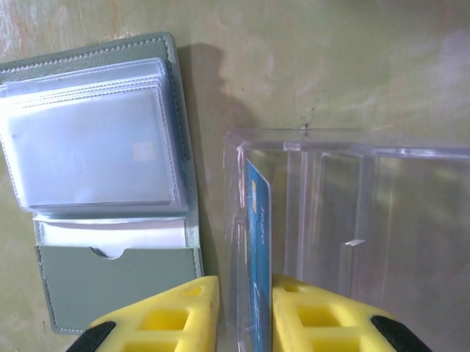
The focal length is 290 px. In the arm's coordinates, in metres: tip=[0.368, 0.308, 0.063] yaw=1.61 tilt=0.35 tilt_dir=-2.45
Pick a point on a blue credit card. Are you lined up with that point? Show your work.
Blue credit card: at (261, 289)
Where the gripper would land: (263, 235)
Gap right in the image ≈ 0.007 m
Gap up in the image ≈ 0.004 m
Image right, in the arm's axes = (cos(yaw), sin(yaw)) = (cos(1.61), sin(1.61)) = (-0.039, 0.999)
Image up, in the arm's axes = (-sin(yaw), cos(yaw)) = (-0.999, -0.039)
Move = gap right · image right + gap up · image up = 0.007 · (-0.039, 0.999) + 0.004 · (-0.999, -0.039) = (-0.004, 0.007) m
Goal = tip + move = (0.368, 0.308) + (-0.004, 0.007) = (0.364, 0.315) m
Distance to move = √((-0.004)² + 0.007²) = 0.008 m
Lined up (within 0.02 m)? 0.008 < 0.02, so yes
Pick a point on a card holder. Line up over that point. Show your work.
Card holder: at (95, 131)
Where the gripper would land: (263, 235)
Gap right in the image ≈ -0.076 m
Gap up in the image ≈ 0.052 m
Image right, in the arm's axes = (cos(yaw), sin(yaw)) = (cos(1.61), sin(1.61)) = (-0.039, 0.999)
Image up, in the arm's axes = (-sin(yaw), cos(yaw)) = (-0.999, -0.039)
Move = gap right · image right + gap up · image up = -0.076 · (-0.039, 0.999) + 0.052 · (-0.999, -0.039) = (-0.049, -0.078) m
Goal = tip + move = (0.368, 0.308) + (-0.049, -0.078) = (0.319, 0.230) m
Distance to move = √((-0.049)² + (-0.078)²) = 0.092 m
Already lined up (within 0.02 m)? 0.092 ≥ 0.02, so no
